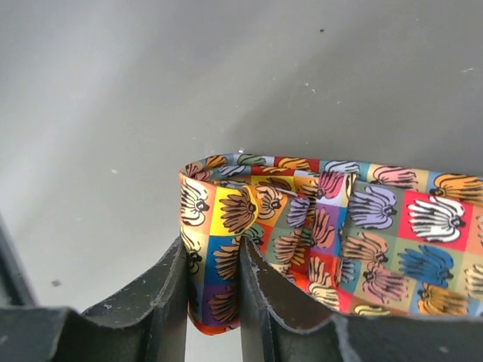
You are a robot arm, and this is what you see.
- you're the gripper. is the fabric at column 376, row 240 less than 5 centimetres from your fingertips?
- No
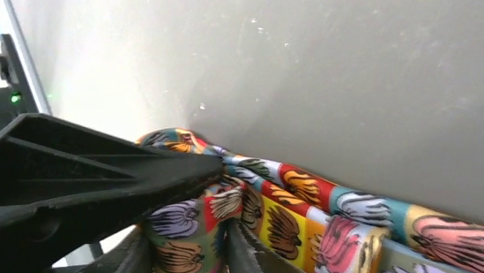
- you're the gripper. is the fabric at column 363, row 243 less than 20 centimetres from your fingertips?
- Yes
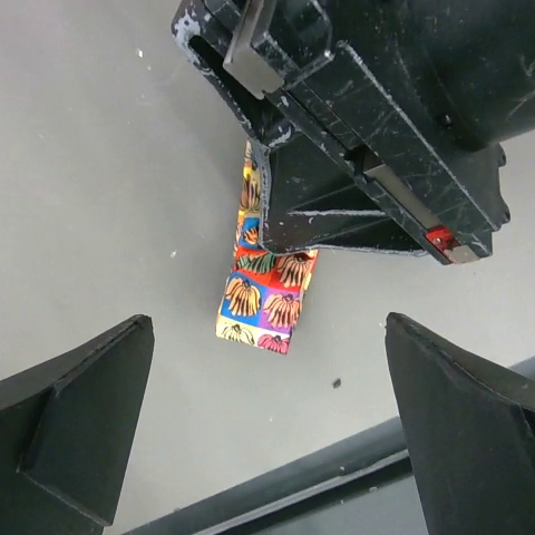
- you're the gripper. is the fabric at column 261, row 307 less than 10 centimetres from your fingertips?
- Yes
